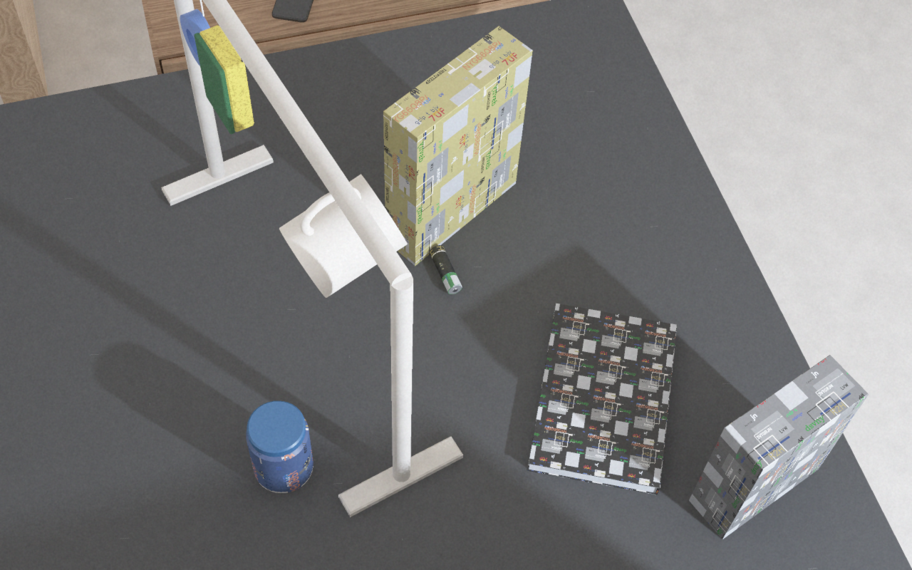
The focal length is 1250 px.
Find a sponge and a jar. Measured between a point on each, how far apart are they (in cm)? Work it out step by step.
Sponge: pixel (224, 79), depth: about 137.2 cm
Jar: pixel (279, 447), depth: about 144.5 cm
Difference across the image: about 41.5 cm
Depth difference = 144.5 - 137.2 = 7.3 cm
Total distance = sqrt(difference across the image^2 + depth difference^2) = sqrt(41.5^2 + 7.3^2) = 42.1 cm
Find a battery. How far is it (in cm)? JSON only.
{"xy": [445, 269], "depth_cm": 170.2}
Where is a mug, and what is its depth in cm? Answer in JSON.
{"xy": [337, 239], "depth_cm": 128.3}
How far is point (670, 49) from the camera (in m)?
3.204
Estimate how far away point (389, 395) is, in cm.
161.8
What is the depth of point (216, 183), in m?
1.782
